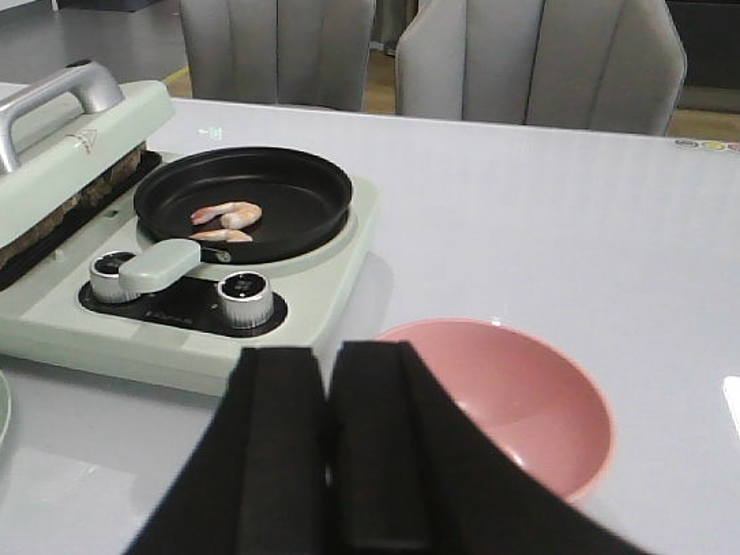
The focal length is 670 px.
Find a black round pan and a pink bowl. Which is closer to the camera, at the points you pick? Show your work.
Black round pan: at (301, 190), depth: about 55.7 cm
Pink bowl: at (522, 392), depth: about 37.8 cm
Compare the depths: 37.8 < 55.7
Answer: pink bowl
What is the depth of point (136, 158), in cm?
58.9
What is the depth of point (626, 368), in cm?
44.8
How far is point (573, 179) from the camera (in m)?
0.704
